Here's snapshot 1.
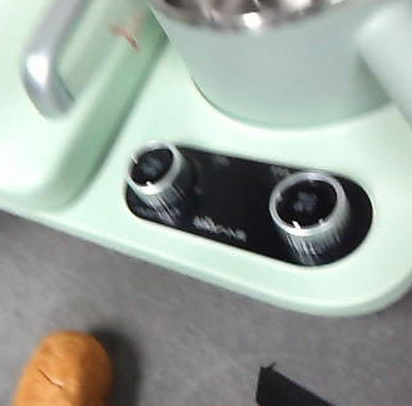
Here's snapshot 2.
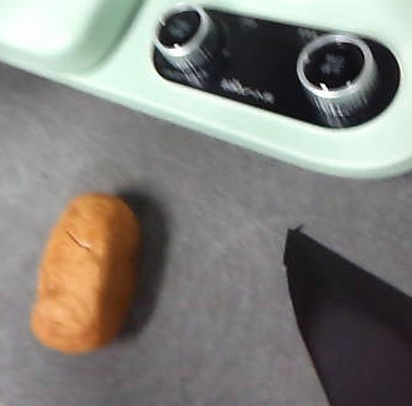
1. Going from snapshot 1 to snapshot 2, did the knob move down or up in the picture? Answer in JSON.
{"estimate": "up"}
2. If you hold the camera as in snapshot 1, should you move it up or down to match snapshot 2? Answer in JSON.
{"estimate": "down"}
